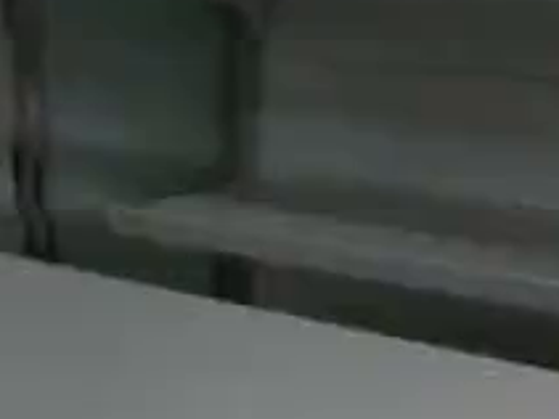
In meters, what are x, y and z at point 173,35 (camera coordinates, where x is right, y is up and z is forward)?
(-0.154, 0.265, 1.491)

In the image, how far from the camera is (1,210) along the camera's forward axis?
147.9 cm

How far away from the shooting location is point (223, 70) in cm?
160.0

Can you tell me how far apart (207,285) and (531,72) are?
68.4 centimetres

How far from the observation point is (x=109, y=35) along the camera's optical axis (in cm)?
138.2

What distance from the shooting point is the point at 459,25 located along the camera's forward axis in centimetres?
142.1

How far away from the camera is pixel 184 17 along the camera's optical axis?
1503 millimetres

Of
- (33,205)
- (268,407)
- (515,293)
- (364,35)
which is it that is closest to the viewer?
(268,407)

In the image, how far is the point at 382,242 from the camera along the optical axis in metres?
1.209

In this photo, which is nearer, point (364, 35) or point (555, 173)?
point (555, 173)

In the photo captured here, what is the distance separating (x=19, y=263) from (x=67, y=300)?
0.128 m

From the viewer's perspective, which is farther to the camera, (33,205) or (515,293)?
(33,205)

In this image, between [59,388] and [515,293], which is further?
[515,293]

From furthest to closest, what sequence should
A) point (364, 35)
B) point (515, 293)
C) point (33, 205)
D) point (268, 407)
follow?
point (364, 35), point (33, 205), point (515, 293), point (268, 407)

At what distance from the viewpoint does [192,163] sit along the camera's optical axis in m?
1.559

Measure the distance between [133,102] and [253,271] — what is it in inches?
15.44

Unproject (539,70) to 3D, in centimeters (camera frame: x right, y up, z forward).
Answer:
(40.4, 21.9, 135.7)

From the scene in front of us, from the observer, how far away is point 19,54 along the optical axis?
1296mm

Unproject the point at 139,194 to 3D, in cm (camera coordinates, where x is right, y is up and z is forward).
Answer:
(-20.9, 1.8, 146.4)

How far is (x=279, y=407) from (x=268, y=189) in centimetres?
102.3

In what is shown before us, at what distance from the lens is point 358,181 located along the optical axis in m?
1.556

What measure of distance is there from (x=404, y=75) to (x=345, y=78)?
0.360 ft

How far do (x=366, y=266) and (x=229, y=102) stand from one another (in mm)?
558
